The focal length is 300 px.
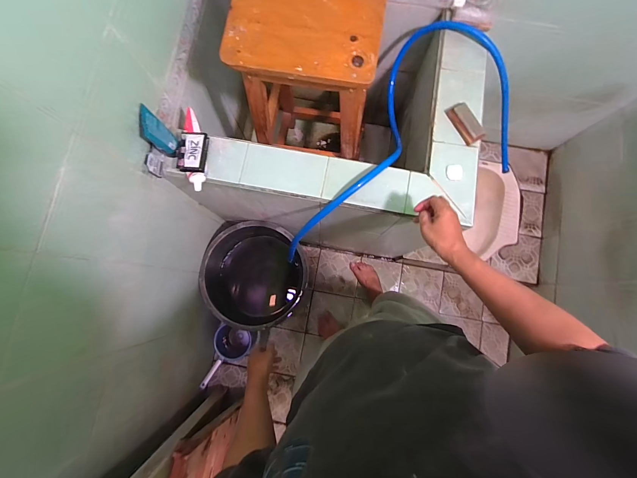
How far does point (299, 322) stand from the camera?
1473mm

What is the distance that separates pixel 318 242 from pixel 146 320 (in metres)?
0.828

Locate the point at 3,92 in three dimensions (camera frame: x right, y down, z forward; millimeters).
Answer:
(-396, -184, 382)

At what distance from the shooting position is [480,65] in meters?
0.779

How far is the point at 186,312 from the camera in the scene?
1044mm

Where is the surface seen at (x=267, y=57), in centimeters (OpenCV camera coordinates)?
(-9.6, -34.3, 57.4)

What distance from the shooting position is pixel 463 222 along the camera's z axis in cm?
72.3

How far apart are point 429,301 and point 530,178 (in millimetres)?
722

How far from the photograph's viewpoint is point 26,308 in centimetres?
47.6

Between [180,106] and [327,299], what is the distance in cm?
103.0

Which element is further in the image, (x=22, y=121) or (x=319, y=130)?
(x=319, y=130)

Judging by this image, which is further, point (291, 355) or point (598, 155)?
point (291, 355)

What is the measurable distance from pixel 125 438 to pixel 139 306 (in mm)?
374

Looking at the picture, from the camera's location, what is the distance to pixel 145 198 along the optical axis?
703mm

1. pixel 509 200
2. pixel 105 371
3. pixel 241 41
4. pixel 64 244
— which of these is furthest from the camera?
pixel 509 200

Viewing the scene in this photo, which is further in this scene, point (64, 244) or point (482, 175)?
point (482, 175)

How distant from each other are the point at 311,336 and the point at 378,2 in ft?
4.232

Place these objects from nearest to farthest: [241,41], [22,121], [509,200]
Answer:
1. [22,121]
2. [241,41]
3. [509,200]

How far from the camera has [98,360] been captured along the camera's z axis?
67.1 cm

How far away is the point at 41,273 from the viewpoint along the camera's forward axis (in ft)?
1.595

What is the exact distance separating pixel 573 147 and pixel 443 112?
87.8cm

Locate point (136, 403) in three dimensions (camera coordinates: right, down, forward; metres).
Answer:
(-0.506, 0.459, 0.844)

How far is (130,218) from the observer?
0.664m
